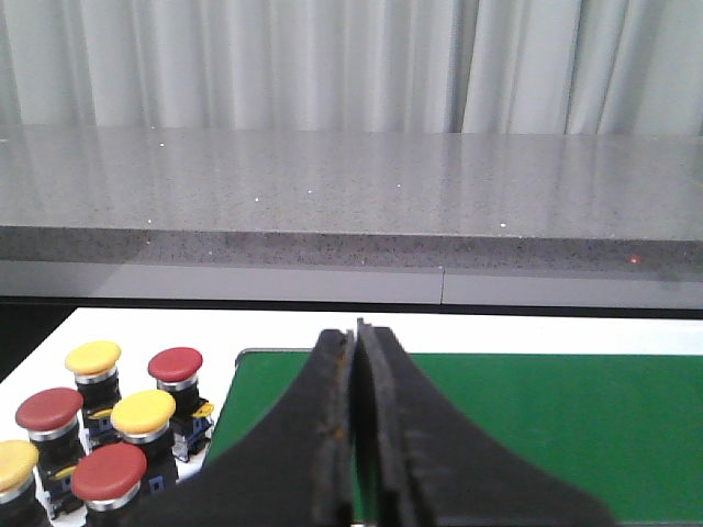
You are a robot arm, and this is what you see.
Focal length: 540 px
The camera sees the spot at <66, 226> at a depth of 589 mm.
The segment joining the spot at <539, 99> and the spot at <467, 40> has a length of 188 mm.
Looking at the spot at <508, 256> and the spot at <539, 99>, the camera sits closer to the spot at <508, 256>.
The depth of the spot at <467, 40> exceeds that of the spot at <633, 432> by 722 mm.
From the lens, the spot at <464, 423> is about 78 mm away.
The distance separating the spot at <66, 226> and the spot at <464, 423> is roughly 608 mm.
